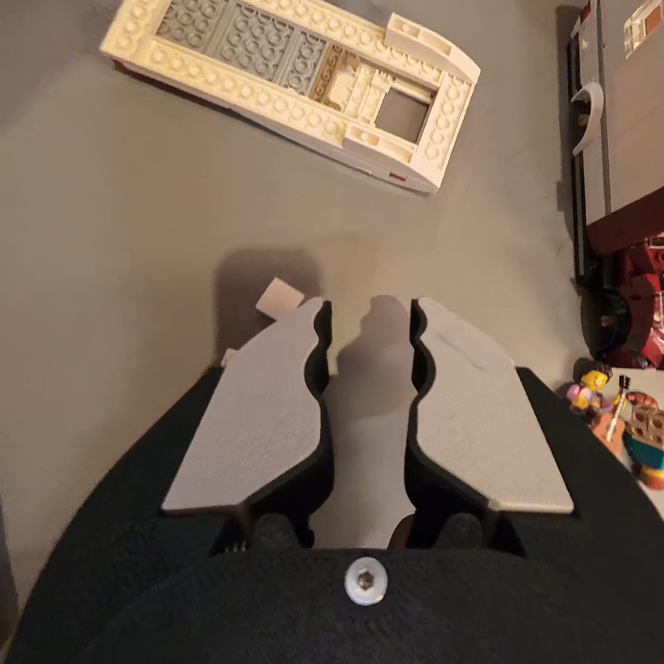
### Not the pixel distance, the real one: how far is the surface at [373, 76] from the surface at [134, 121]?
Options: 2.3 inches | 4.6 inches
4.6 inches

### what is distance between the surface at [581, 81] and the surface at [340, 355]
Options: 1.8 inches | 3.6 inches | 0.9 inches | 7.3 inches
7.3 inches

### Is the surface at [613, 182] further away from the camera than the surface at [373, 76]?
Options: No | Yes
No

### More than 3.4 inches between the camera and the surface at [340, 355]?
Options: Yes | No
Yes

